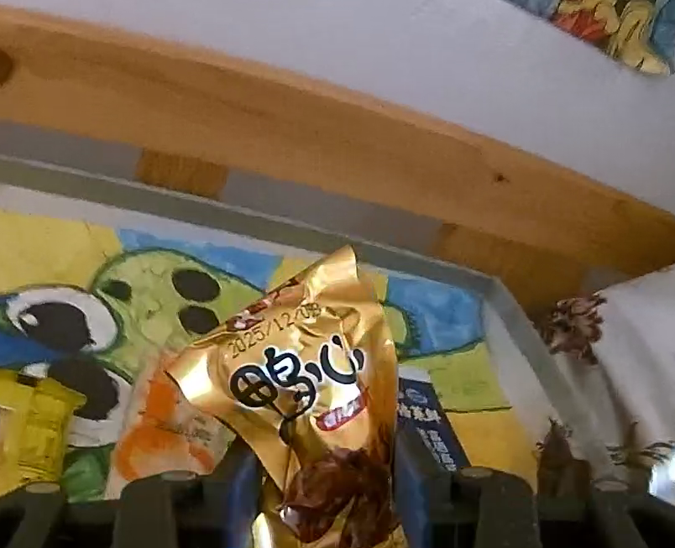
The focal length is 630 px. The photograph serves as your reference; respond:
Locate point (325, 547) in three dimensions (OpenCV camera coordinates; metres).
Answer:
(-0.003, 0.068, 0.144)

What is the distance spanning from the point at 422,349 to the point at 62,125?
0.749 ft

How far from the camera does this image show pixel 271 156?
32.2 cm

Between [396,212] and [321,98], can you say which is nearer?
[321,98]

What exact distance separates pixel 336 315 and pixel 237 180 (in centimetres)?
18.1

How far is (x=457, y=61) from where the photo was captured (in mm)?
392

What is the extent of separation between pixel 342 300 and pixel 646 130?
40.5 cm

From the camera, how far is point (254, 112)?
0.307m

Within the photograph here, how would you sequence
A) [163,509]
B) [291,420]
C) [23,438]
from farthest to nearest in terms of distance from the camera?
[23,438]
[291,420]
[163,509]

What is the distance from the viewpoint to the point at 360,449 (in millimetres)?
147

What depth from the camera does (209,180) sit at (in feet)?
1.048

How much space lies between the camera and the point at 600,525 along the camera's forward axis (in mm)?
81

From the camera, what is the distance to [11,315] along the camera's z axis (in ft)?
0.799

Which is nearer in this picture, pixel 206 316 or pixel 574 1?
pixel 206 316

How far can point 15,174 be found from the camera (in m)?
0.280

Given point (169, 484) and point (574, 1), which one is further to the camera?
point (574, 1)

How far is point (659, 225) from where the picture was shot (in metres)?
0.411

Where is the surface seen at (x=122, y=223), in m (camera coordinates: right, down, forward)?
(-0.111, -0.026, 0.307)

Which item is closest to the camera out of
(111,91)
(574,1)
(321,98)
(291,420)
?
(291,420)

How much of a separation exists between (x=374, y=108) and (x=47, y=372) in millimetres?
209

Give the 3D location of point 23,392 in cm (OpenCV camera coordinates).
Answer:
(-11.5, 4.2, 20.4)

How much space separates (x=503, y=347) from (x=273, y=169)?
0.564 feet

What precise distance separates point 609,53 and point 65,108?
37.4 cm
